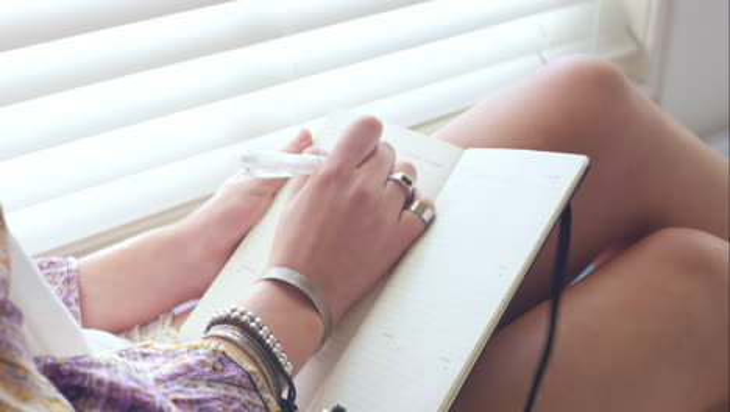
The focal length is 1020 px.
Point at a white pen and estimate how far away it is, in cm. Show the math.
Position in the image: (276, 164)
Opposite edges: (239, 164), (320, 164)
Size in the image = 320 - 239 = 81 px
Physical size ≈ 6.3 cm
Distance = focal length · physical size / size in the image = 1020 · 6.3 / 81 = 79.3 cm
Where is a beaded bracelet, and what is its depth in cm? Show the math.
Position in the image: (250, 351)
Opposite edges: (214, 325), (281, 389)
Size in the image = √((281 - 214)² + (389 - 325)²) = 93 px
Physical size ≈ 6.3 cm
Distance = focal length · physical size / size in the image = 1020 · 6.3 / 93 = 69.1 cm
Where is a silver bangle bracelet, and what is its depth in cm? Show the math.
Position in the image: (306, 291)
Opposite edges: (278, 267), (331, 333)
Size in the image = √((331 - 278)² + (333 - 267)²) = 85 px
Physical size ≈ 6.2 cm
Distance = focal length · physical size / size in the image = 1020 · 6.2 / 85 = 74.4 cm
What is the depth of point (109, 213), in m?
1.012
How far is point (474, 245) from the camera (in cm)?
76.7
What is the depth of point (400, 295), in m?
0.765
